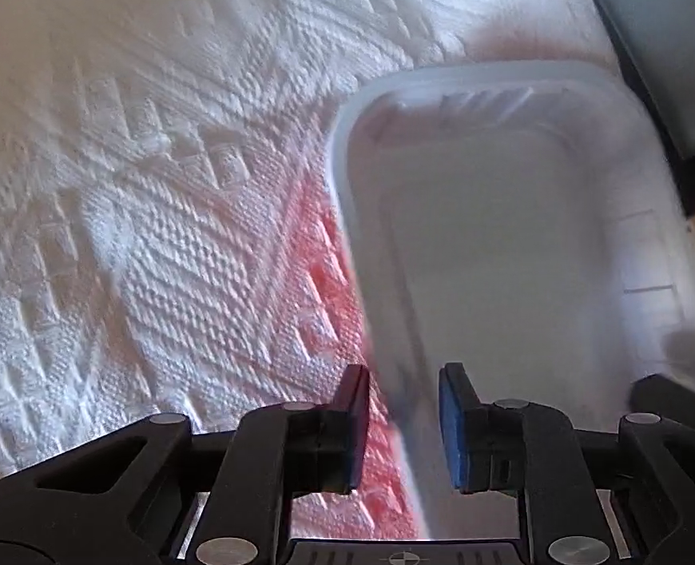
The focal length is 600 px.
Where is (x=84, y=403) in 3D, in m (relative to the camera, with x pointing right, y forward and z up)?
(-0.072, 0.149, -0.034)

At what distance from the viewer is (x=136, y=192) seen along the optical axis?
164mm

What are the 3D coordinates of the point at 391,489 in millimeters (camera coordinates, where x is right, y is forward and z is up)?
(12, 172, -62)

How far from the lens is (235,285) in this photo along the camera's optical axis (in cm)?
16.9

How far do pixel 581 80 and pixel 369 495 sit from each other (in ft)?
0.47

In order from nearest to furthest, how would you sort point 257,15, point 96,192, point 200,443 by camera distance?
point 200,443 < point 96,192 < point 257,15

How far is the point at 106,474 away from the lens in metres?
0.08

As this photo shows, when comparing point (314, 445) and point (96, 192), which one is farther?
point (96, 192)

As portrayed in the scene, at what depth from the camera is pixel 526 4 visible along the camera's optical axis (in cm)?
19.0

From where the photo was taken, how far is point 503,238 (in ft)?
0.59

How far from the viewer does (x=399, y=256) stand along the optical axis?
170 millimetres

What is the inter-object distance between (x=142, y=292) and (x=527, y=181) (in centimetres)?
12.2

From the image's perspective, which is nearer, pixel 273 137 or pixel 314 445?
pixel 314 445

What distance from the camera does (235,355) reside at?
0.17 m

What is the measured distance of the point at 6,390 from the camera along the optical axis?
14.3 cm

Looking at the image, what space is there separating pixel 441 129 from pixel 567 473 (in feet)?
0.40

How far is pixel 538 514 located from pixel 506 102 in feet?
0.44

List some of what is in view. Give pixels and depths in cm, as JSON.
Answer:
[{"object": "white embossed cloth", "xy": [81, 67], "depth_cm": 16.5}, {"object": "translucent rectangular plastic container", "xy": [505, 219], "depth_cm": 18.1}]
